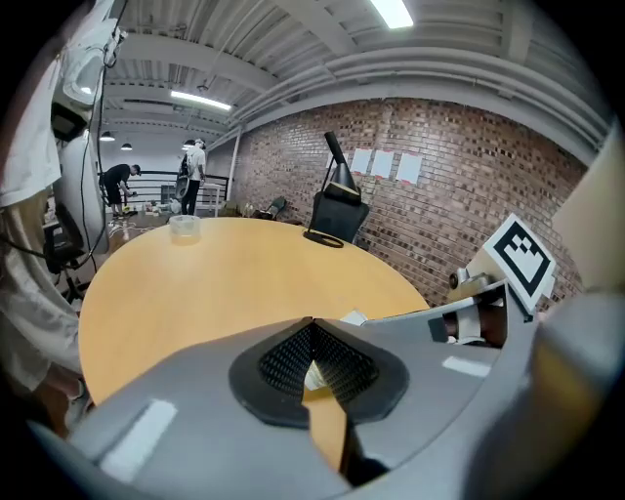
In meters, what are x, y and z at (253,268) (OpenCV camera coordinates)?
(-0.152, 0.054, 0.370)

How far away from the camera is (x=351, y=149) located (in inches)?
63.81

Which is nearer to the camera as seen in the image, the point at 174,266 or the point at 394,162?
the point at 174,266

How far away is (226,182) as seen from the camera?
390.2 cm

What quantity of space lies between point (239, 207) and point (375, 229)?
3.589 meters

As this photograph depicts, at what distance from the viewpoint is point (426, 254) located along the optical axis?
1243 millimetres

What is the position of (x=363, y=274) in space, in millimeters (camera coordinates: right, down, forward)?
(183, 95, 494)

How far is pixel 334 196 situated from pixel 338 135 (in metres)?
1.133

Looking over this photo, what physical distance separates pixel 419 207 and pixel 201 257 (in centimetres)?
168.5

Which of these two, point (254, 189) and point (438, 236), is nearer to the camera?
point (438, 236)

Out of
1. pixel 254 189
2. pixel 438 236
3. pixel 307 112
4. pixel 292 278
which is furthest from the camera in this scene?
pixel 254 189

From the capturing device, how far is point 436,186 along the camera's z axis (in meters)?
1.103

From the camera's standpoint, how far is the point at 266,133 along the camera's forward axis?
277.5 cm

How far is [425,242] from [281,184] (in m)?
2.401

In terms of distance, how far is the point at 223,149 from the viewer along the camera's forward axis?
4.066 metres

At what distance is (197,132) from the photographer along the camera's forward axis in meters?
3.764

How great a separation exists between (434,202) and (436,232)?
11.51 inches

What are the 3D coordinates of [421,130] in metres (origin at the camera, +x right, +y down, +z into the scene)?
(1.140, -1.219, 1.070)

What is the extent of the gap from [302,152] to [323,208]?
1442 millimetres

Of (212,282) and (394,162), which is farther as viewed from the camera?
(394,162)

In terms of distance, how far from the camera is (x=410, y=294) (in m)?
0.431

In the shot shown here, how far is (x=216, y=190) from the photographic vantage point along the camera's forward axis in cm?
337.8

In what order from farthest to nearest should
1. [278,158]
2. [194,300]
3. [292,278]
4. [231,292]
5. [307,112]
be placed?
[278,158] > [307,112] > [292,278] > [231,292] > [194,300]
